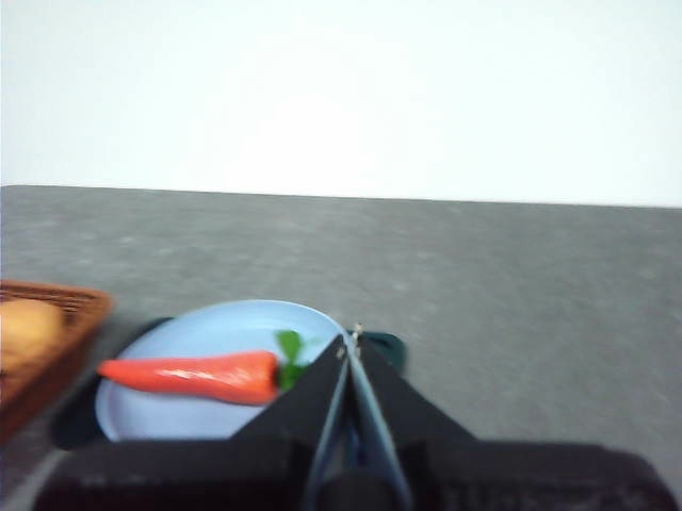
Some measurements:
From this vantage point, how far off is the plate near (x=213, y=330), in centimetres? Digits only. 47.2
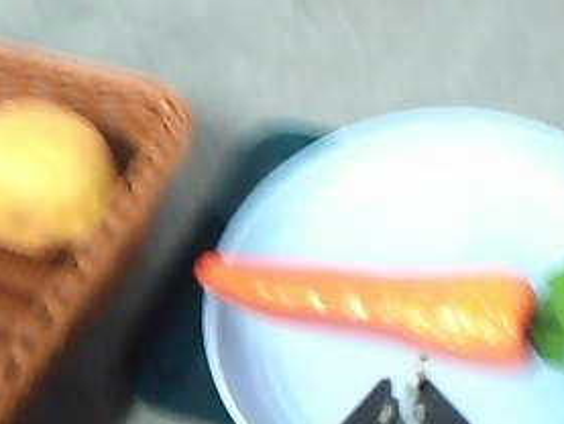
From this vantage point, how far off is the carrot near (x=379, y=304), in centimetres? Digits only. 36.5
